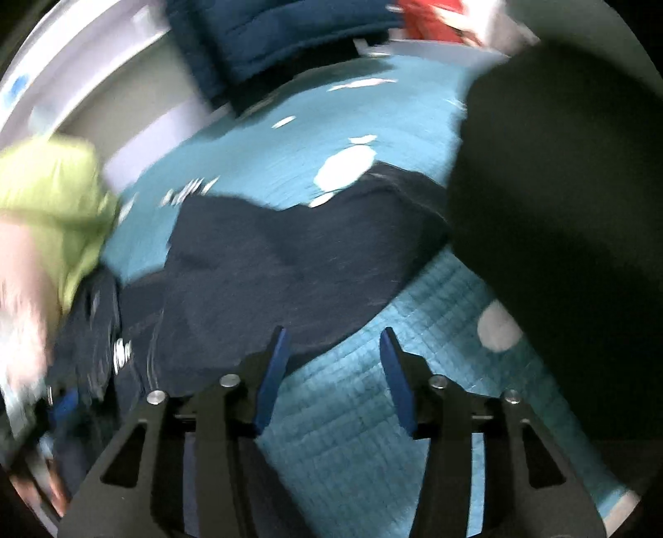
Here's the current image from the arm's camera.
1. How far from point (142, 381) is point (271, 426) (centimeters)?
About 14.3 cm
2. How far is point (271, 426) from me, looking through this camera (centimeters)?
About 15.6 cm
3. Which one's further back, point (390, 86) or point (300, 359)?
Point (390, 86)
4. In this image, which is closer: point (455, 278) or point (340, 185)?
Point (455, 278)
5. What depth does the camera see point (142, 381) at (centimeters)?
About 18.1 cm
